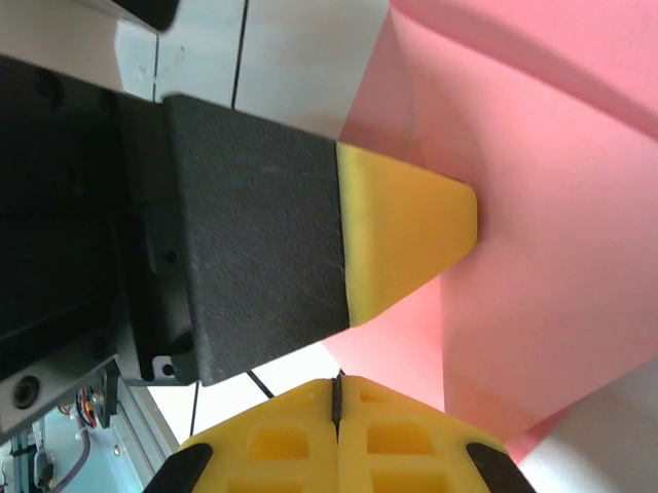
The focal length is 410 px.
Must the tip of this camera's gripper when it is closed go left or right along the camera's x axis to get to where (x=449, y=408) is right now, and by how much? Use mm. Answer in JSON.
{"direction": "right", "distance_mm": 31}

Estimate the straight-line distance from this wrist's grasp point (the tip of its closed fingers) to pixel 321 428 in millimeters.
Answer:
26

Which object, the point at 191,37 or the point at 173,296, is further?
the point at 191,37

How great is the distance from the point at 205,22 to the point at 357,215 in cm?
17.4

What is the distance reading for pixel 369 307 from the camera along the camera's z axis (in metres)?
0.08

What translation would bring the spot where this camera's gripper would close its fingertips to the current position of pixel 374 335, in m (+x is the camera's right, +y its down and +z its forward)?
(0.013, -0.007, 0.037)

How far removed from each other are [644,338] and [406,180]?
0.06 meters

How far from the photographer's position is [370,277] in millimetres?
78

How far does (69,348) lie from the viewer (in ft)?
0.27

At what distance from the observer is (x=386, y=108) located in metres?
0.12

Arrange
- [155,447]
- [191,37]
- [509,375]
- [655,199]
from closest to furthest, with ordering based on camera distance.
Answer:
[655,199]
[509,375]
[191,37]
[155,447]

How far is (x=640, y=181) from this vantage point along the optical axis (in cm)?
7.6

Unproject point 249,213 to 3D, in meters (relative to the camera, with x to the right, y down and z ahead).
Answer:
(-0.015, -0.007, 0.076)

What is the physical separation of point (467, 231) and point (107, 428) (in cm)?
41.2

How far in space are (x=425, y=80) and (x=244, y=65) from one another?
0.10m

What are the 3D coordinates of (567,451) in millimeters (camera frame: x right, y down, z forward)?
(53, 45, 89)

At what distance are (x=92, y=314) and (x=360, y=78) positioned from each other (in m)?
0.10

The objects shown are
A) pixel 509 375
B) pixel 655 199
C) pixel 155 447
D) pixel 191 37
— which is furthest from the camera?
pixel 155 447

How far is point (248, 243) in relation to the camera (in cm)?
7.7

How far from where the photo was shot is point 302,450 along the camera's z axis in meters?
0.07

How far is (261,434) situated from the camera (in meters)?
0.07

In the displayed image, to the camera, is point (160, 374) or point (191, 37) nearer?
point (160, 374)

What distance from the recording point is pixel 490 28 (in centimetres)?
9.5

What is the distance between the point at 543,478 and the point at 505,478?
5.2cm

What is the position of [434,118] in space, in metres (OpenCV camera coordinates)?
(0.028, -0.035, 0.108)

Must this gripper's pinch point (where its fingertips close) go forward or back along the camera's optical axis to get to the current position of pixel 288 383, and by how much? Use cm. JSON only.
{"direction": "forward", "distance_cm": 7.3}
